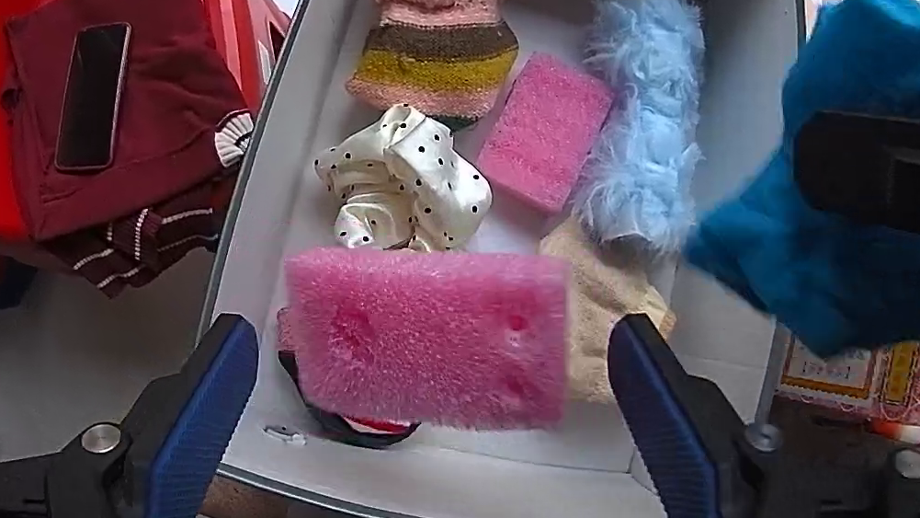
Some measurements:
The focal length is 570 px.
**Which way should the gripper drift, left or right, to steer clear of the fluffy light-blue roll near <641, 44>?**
left

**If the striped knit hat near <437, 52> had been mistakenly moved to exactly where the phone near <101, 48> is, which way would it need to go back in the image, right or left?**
right

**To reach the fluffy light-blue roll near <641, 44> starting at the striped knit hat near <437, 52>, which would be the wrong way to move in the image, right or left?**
left

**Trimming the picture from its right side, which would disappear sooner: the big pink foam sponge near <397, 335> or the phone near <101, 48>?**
the big pink foam sponge

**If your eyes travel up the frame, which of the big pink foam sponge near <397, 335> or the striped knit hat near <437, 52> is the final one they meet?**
the striped knit hat

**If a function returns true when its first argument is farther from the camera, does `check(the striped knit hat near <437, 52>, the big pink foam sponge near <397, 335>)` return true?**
yes

